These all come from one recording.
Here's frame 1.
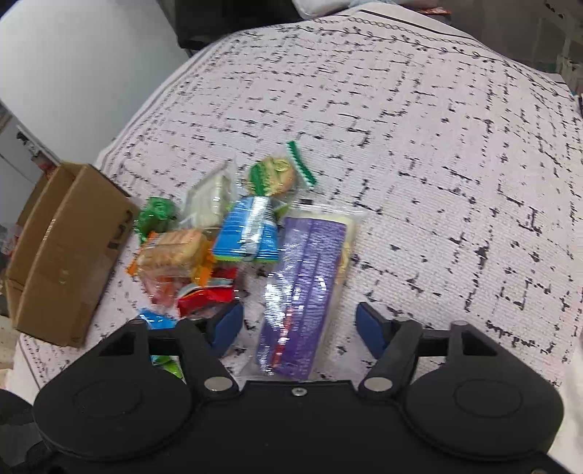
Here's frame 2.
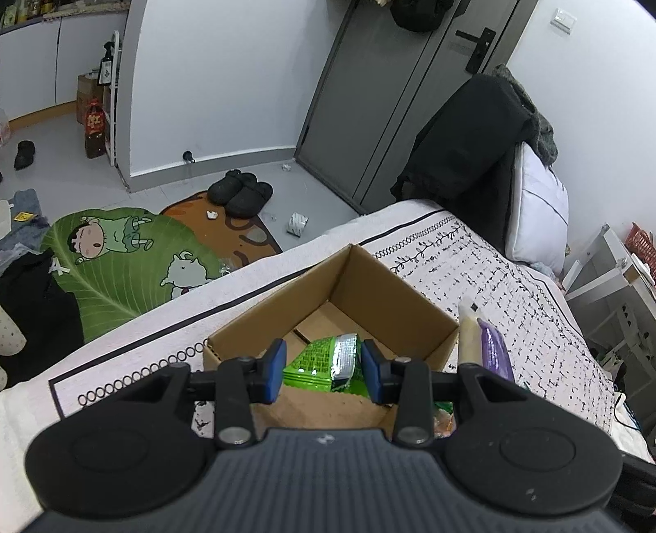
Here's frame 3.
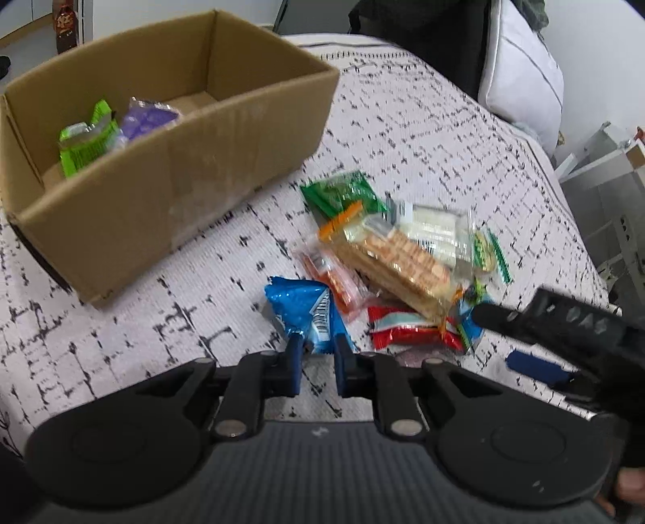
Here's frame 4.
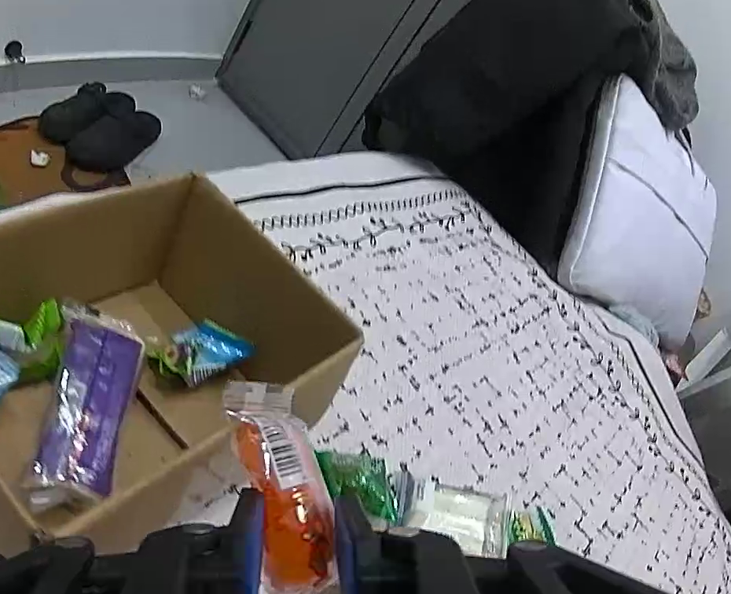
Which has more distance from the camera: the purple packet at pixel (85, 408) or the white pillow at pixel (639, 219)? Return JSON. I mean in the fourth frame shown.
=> {"value": "white pillow"}
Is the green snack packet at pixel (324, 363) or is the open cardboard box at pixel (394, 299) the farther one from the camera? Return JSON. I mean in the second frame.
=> {"value": "open cardboard box"}
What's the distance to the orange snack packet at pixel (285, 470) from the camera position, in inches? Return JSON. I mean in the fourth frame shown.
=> {"value_in": 5.3}
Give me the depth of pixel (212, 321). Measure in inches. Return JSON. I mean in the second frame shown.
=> {"value_in": 12.3}
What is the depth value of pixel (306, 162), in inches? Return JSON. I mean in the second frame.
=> {"value_in": 62.6}
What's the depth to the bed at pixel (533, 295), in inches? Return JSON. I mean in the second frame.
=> {"value_in": 21.6}
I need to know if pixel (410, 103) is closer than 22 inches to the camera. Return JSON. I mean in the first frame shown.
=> {"value": true}
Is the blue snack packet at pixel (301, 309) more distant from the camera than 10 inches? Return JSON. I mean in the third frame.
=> {"value": false}
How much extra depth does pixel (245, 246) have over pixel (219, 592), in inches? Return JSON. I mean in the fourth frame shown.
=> {"value_in": 10.0}
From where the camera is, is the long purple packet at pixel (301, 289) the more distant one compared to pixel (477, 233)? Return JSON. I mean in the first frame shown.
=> {"value": false}
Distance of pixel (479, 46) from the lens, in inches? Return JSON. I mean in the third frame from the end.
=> {"value_in": 31.0}
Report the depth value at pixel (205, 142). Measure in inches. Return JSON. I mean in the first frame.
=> {"value_in": 12.0}
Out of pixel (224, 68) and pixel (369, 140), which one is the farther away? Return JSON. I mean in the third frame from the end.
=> {"value": "pixel (369, 140)"}
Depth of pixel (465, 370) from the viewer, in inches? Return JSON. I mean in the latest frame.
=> {"value_in": 19.4}
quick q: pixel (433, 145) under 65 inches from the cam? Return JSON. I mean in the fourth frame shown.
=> {"value": true}
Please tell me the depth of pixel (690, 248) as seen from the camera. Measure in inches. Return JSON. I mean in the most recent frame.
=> {"value_in": 30.8}
